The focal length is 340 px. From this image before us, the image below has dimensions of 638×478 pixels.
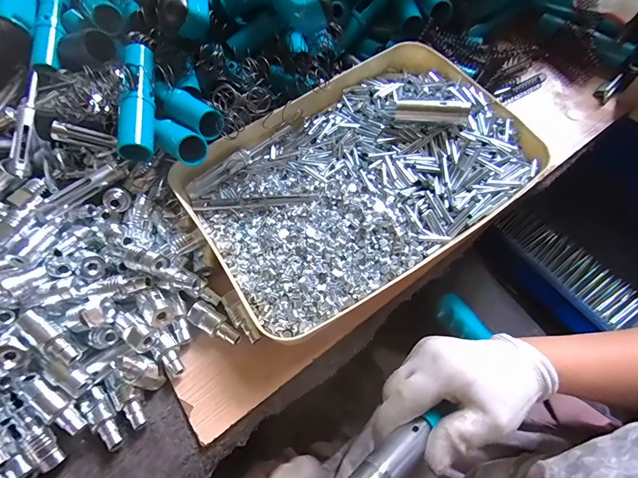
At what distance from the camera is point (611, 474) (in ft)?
0.702

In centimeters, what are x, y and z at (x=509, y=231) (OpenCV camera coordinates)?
(36.9, -1.5, 65.3)

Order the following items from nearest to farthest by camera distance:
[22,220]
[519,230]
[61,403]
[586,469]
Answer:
[586,469], [61,403], [22,220], [519,230]

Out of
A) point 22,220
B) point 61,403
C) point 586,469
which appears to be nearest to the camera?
point 586,469

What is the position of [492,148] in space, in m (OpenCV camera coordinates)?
(0.170, -0.089, 0.330)

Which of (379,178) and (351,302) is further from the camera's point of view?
(379,178)

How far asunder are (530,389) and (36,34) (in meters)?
0.586

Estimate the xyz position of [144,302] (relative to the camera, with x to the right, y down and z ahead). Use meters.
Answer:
(-0.152, 0.056, 0.293)

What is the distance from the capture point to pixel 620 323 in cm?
55.1

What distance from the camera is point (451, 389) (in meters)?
0.248

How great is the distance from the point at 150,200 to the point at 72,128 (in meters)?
0.098

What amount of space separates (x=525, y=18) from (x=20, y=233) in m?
0.638

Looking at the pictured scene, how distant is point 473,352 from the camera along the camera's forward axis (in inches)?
10.80

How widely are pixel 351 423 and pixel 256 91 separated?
52.8 centimetres

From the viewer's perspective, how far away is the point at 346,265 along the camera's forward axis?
291mm

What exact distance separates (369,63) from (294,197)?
19.9cm

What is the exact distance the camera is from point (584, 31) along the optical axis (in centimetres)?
43.4

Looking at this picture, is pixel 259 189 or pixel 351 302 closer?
pixel 351 302

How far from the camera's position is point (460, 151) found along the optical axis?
0.332 m

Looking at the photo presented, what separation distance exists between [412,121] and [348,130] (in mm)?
67

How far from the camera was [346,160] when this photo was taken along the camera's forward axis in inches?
13.56

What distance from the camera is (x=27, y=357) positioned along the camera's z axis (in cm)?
26.1

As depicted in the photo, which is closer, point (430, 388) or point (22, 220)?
point (430, 388)
